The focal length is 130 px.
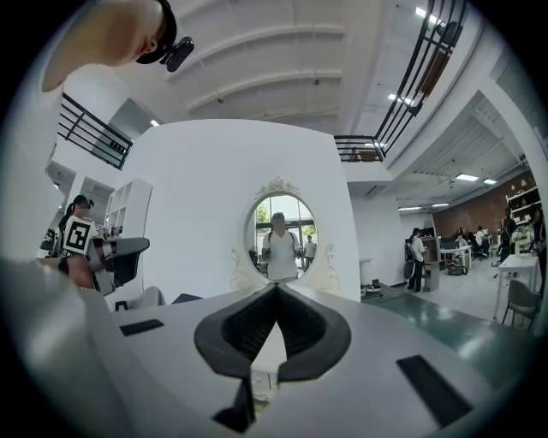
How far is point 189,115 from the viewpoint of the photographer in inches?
128.91

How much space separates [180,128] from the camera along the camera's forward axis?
1206mm

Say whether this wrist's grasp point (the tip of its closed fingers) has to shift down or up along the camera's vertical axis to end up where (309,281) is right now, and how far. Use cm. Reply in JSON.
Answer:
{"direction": "down", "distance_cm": 30.6}

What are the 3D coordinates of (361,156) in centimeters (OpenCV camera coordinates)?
(206.7, -150.7, 259.0)

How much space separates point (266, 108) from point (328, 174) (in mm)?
4666

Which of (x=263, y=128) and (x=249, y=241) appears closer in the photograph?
(x=249, y=241)

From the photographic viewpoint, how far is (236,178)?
90.8 centimetres

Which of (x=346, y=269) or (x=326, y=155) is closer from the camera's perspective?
(x=346, y=269)

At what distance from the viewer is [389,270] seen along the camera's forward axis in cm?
286.5

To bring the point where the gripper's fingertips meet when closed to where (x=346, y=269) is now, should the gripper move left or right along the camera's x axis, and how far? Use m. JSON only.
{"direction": "right", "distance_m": 0.417}

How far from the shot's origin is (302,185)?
2.687ft

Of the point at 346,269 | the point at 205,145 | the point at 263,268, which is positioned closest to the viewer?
the point at 346,269

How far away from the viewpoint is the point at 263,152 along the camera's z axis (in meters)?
0.924

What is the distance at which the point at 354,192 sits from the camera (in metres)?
3.241

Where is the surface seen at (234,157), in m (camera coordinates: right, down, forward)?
(-0.337, -0.498, 0.955)

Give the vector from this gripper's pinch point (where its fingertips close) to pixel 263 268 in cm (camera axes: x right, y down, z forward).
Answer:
(-7.3, 25.7, 67.6)

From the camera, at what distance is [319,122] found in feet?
13.474

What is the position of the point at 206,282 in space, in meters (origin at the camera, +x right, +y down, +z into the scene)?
(-0.490, 0.450, 0.796)

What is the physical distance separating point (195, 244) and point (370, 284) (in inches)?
148.99

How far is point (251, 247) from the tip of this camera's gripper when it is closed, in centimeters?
73.7

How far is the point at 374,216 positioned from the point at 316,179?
3.587m

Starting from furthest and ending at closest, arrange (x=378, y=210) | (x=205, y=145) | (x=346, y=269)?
(x=378, y=210) → (x=205, y=145) → (x=346, y=269)

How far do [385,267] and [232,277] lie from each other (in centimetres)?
416.0

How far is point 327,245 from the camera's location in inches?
28.04

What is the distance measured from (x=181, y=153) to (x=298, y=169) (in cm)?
120.8

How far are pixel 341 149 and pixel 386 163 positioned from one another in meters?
1.083

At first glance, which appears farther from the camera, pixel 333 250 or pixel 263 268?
pixel 263 268
